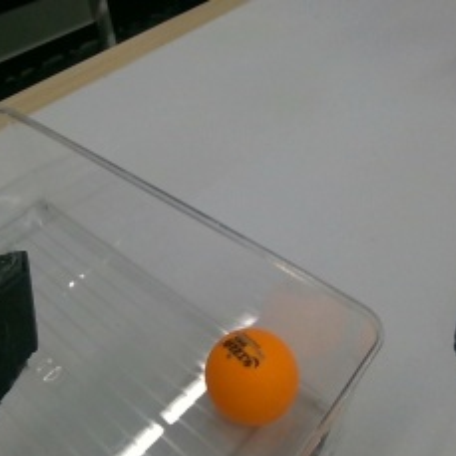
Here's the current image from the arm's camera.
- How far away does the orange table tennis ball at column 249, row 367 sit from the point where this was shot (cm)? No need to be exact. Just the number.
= 17
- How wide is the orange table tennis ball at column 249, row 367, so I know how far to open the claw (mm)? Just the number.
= 38
